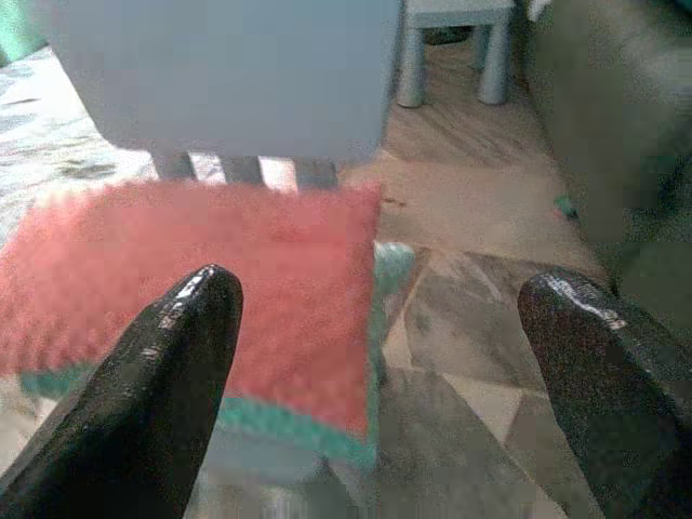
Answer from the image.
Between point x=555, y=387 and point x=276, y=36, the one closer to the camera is point x=555, y=387.
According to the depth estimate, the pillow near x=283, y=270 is 0.388 m from the camera.
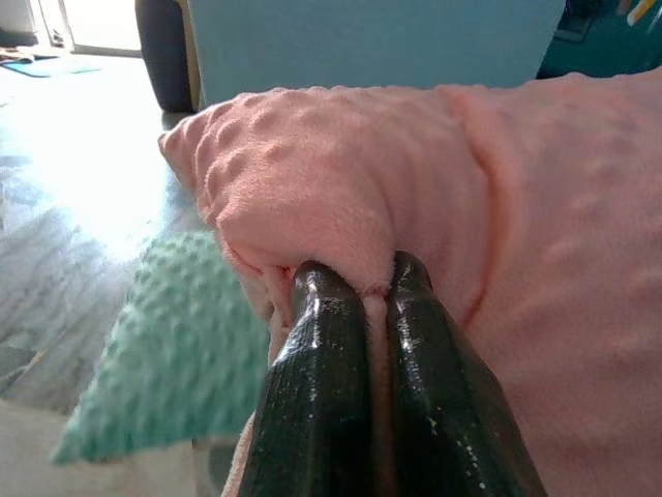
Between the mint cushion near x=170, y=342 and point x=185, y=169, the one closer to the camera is point x=185, y=169.
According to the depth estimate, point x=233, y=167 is 0.127 m from the camera.
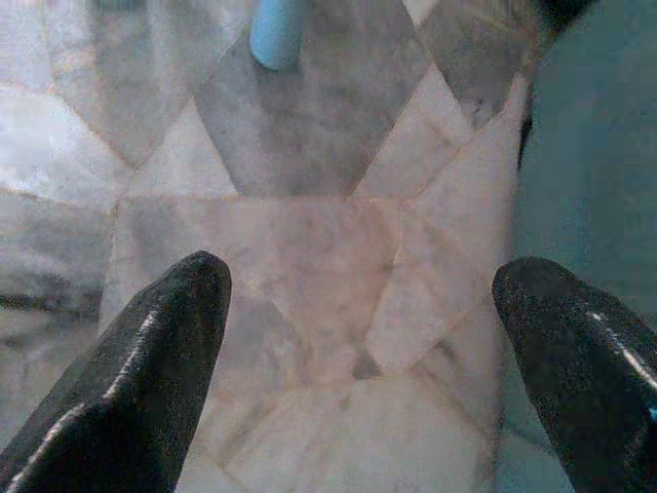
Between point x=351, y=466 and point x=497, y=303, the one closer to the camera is point x=497, y=303.
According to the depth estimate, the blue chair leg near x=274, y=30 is 0.662 m from the camera.
